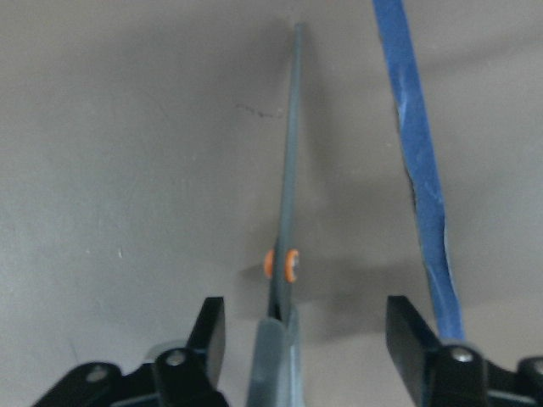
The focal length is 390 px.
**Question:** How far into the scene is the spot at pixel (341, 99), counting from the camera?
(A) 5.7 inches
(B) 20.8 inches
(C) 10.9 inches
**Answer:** (A) 5.7 inches

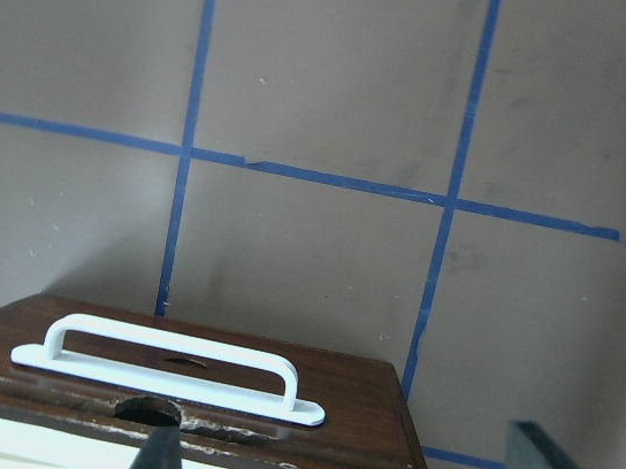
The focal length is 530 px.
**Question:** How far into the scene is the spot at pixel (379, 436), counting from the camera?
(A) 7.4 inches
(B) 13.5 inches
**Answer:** (B) 13.5 inches

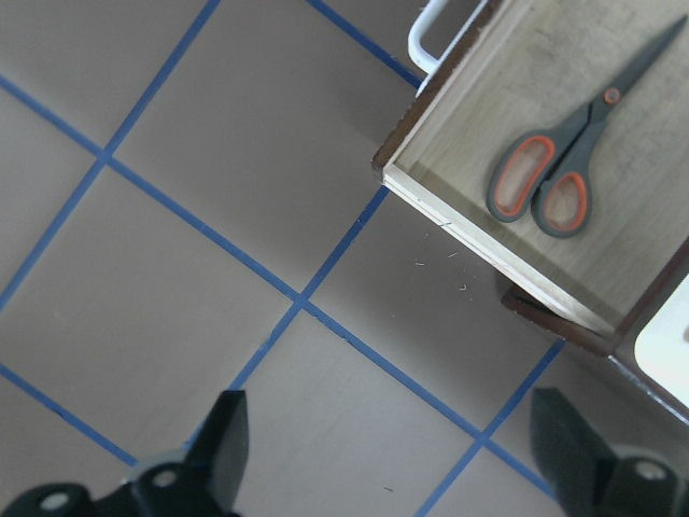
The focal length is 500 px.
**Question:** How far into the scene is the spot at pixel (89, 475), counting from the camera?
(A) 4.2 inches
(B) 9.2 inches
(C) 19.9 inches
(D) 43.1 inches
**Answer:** (C) 19.9 inches

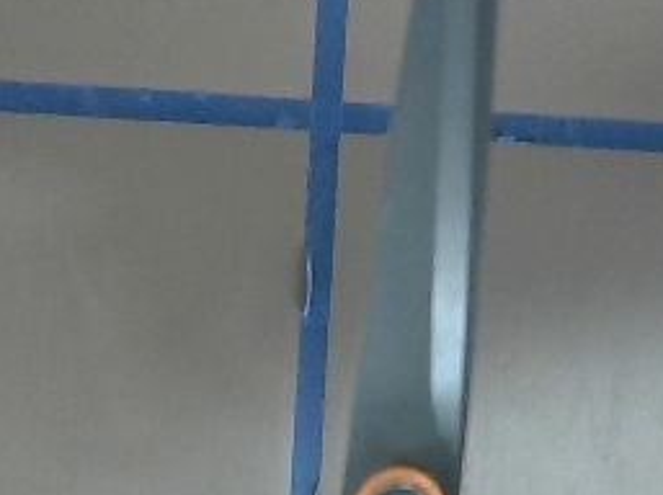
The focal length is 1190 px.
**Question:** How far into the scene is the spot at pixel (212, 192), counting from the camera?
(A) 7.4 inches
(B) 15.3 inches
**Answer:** (B) 15.3 inches

